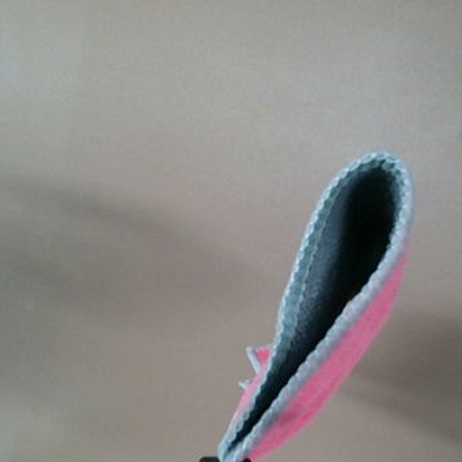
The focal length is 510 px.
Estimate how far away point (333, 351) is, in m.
0.162
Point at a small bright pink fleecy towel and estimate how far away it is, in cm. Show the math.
Position in the image: (343, 285)
Endpoints: (258, 457), (400, 161)
Span in the image = √((400 − 258)² + (457 − 161)²) = 328 px
Physical span ≈ 10.4 cm
Depth = focal length × physical span ÷ span in the image = 510 × 10.4 ÷ 328 = 16.2 cm
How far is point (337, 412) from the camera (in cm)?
56.9
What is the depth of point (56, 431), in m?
0.718
